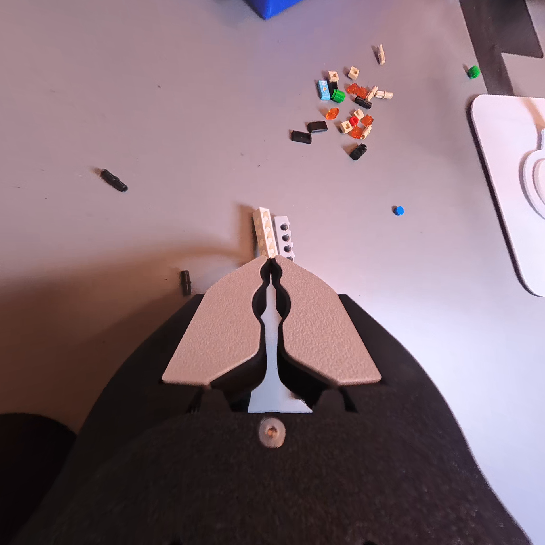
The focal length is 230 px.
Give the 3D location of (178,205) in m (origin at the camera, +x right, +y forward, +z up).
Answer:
(-0.063, 0.155, 0.045)

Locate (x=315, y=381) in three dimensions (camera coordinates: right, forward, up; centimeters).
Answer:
(1.2, 6.6, -3.1)

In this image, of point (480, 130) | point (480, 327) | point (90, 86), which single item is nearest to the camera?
point (90, 86)

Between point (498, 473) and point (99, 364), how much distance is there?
31.5cm

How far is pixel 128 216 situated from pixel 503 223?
34.4cm

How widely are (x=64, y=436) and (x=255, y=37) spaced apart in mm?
302

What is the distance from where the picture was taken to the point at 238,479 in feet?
0.141

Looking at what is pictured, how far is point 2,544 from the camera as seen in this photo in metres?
0.097

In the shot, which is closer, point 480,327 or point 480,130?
point 480,327

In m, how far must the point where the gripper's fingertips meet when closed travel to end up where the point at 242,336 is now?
0.074

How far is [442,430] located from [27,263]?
0.645 feet

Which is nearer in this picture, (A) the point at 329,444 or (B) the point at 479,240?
(A) the point at 329,444

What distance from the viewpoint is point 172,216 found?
15.3 cm

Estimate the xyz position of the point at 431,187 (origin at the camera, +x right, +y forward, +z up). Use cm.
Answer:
(15.2, 21.8, 8.1)

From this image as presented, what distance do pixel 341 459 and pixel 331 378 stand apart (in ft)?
0.067

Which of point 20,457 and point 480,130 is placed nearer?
point 20,457

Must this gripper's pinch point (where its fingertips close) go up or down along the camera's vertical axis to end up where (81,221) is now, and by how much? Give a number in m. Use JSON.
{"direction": "up", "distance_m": 0.023}

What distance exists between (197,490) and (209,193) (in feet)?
0.513

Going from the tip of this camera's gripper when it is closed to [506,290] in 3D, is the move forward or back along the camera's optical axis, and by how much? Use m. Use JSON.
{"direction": "forward", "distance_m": 0.081}

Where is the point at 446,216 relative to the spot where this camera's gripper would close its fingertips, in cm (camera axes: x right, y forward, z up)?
(16.6, 7.4, 4.5)

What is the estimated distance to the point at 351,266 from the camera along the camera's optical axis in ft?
0.601

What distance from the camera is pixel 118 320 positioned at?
13.6 centimetres

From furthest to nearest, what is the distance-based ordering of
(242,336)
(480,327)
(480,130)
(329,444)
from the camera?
1. (480,130)
2. (480,327)
3. (242,336)
4. (329,444)

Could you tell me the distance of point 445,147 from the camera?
231 mm

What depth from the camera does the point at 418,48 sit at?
24.1 cm

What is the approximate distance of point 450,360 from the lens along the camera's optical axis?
19.5 centimetres

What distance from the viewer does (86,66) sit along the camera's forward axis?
15.1 centimetres
